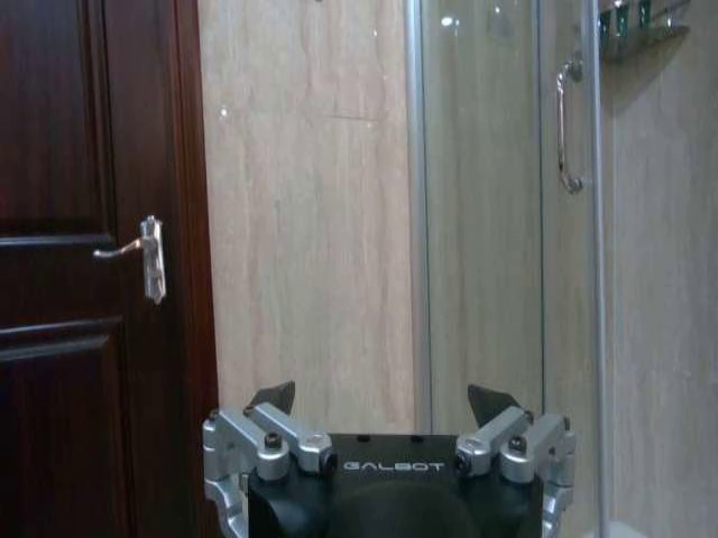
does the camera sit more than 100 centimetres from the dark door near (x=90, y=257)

nope

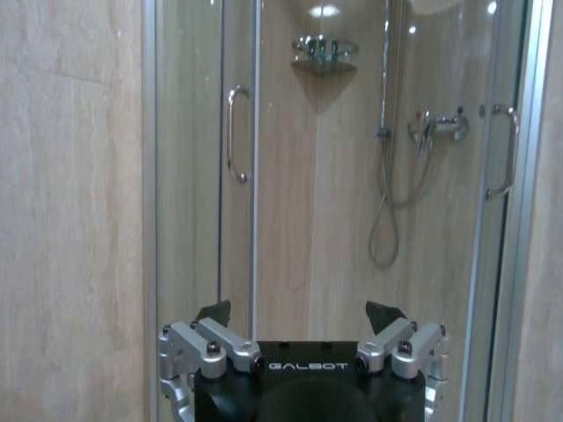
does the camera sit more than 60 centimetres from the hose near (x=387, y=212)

yep

